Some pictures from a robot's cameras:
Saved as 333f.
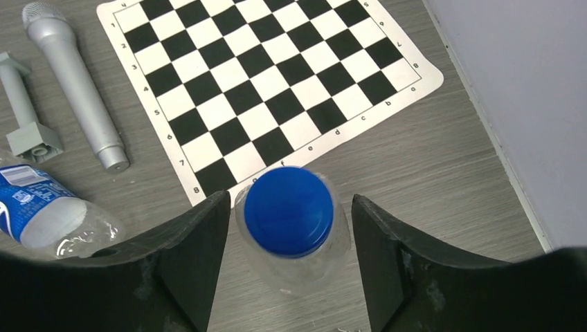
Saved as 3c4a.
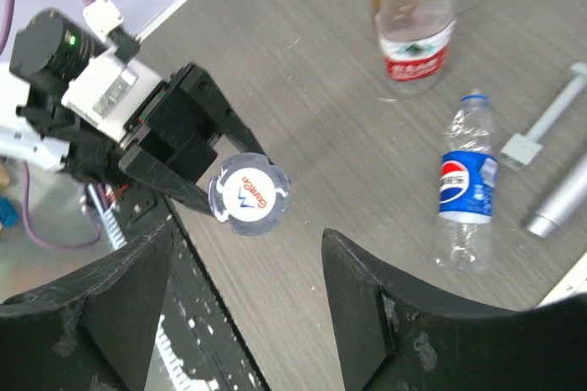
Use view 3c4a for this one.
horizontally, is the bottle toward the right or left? Right
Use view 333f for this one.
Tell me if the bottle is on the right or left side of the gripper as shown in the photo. Left
